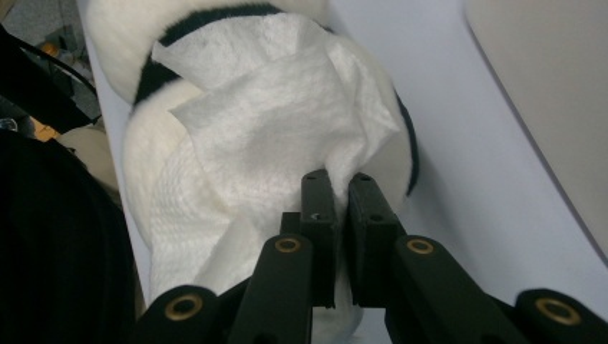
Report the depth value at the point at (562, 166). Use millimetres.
187
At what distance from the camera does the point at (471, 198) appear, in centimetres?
20.8
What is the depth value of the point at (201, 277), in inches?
3.9
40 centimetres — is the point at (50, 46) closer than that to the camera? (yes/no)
no
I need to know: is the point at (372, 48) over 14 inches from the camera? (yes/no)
no
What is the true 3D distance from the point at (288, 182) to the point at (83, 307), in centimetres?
30.8
